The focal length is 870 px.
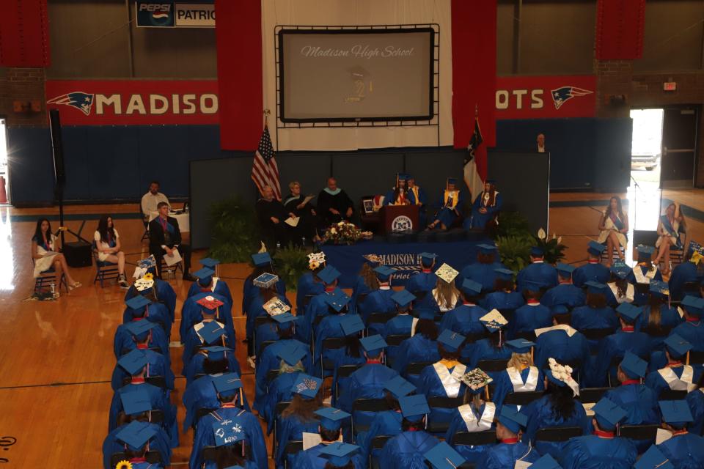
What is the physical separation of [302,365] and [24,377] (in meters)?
4.40

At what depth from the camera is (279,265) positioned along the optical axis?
14.9 meters

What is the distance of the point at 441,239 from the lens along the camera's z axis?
49.8 ft

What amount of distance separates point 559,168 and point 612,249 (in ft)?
33.3

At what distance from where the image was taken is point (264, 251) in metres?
11.9

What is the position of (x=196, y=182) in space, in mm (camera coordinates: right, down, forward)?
(-3135, -1060, 17672)

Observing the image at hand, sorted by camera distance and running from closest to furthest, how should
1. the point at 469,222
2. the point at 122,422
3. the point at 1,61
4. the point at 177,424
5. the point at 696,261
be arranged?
the point at 122,422 → the point at 177,424 → the point at 696,261 → the point at 469,222 → the point at 1,61

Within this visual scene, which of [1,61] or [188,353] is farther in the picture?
[1,61]

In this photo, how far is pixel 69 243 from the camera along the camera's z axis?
16844mm

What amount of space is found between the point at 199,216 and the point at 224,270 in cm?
197

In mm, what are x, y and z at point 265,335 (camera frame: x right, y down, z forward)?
(-918, 1073, 9234)

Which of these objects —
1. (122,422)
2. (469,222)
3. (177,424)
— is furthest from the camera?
(469,222)

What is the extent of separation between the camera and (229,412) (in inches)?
269

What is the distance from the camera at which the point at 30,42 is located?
2264 cm

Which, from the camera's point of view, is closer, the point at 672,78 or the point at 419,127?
the point at 419,127

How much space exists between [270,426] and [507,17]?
19.8m

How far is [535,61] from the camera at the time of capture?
25.9 metres

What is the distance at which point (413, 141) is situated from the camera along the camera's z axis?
18.0m

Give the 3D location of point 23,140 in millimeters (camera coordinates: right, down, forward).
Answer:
(-8822, -2533, 23500)

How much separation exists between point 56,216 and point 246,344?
12.1m

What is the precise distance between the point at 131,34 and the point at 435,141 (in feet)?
36.3

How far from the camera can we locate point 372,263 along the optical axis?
11320mm

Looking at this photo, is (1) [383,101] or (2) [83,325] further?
(1) [383,101]
